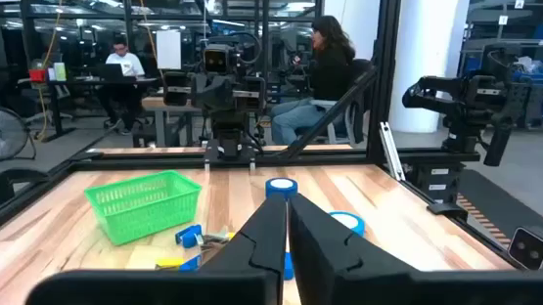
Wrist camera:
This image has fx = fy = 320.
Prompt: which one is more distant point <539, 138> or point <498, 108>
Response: Point <539, 138>

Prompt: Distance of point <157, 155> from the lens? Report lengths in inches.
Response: 31.3 inches

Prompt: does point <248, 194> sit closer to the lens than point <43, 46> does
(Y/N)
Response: Y

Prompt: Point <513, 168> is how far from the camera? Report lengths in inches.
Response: 131.3 inches

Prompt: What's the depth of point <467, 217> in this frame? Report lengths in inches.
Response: 21.5 inches

